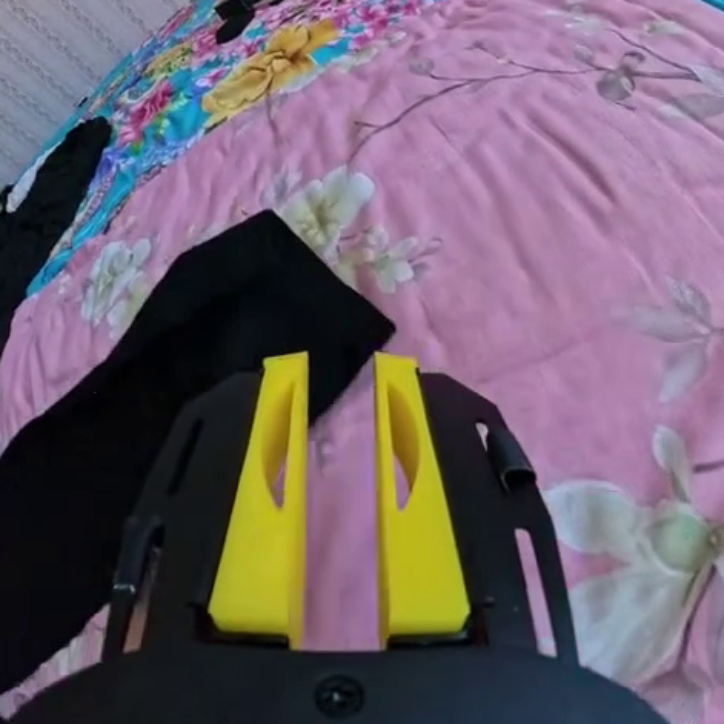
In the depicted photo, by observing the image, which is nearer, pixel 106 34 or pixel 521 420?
pixel 521 420

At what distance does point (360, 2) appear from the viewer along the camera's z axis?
49.3 centimetres

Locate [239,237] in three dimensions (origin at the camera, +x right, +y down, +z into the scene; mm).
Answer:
(-100, -102, 335)

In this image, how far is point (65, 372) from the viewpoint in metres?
0.414

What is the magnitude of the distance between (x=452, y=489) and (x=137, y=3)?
67.10 inches

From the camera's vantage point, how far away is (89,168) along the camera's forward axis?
70.4cm

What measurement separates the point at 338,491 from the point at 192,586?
0.549 ft

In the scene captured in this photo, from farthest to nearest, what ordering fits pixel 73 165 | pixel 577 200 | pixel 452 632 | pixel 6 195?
pixel 6 195 → pixel 73 165 → pixel 577 200 → pixel 452 632

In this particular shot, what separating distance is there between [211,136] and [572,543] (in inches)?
21.97

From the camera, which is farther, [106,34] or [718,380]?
[106,34]

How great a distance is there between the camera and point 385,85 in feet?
1.139

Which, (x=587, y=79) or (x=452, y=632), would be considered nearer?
(x=452, y=632)

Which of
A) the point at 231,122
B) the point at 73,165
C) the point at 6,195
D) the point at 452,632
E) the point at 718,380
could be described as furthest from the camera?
the point at 6,195

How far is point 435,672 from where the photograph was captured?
0.046 m

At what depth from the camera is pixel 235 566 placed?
0.212ft

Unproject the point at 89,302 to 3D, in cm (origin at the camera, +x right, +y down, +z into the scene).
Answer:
(-31.6, -7.0, 43.7)

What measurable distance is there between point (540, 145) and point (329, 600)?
0.301 m

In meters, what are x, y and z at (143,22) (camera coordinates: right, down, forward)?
(-0.726, -1.151, 1.070)

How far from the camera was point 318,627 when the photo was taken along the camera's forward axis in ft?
0.637

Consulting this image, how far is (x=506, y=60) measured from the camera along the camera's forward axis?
0.294 meters

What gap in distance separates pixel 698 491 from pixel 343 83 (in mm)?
447

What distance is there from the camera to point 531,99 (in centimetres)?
27.0

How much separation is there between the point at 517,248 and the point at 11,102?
73.48 inches
